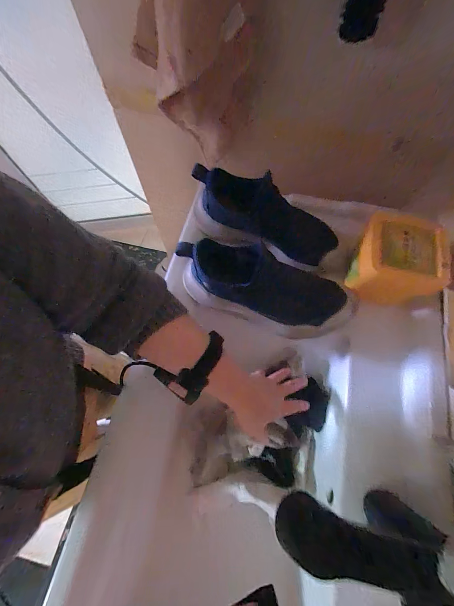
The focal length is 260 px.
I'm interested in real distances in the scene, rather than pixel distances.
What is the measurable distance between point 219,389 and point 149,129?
62.7cm

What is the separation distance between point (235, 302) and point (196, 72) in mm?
337

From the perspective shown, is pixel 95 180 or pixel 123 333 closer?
pixel 123 333

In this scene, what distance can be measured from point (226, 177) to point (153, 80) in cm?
22.9

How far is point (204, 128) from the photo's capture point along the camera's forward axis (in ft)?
1.611

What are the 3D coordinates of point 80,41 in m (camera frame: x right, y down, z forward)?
(-0.280, -0.500, 0.492)

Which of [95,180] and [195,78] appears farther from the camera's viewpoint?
[95,180]

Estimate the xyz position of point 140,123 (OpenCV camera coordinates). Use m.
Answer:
(-0.206, -0.429, 0.614)

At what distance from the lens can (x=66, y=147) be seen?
100.4 cm

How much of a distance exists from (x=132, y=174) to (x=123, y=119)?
574 millimetres

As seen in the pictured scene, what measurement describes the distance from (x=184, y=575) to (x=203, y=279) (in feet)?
1.439

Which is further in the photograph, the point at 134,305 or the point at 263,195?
the point at 263,195

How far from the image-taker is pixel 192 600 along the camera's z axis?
1.161 ft

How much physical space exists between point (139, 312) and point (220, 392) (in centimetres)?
15.8

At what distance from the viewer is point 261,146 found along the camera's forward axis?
1.627 ft

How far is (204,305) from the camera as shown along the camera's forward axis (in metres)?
0.450

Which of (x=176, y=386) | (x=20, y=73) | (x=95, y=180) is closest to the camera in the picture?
(x=176, y=386)

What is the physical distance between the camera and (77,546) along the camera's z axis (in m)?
0.382

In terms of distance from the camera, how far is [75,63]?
574 millimetres

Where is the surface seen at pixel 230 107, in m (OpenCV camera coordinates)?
(0.006, -0.309, 0.406)

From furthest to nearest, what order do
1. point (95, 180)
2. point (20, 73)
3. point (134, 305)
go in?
1. point (95, 180)
2. point (20, 73)
3. point (134, 305)

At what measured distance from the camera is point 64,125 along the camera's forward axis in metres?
0.896

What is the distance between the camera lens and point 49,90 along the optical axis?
0.739 m
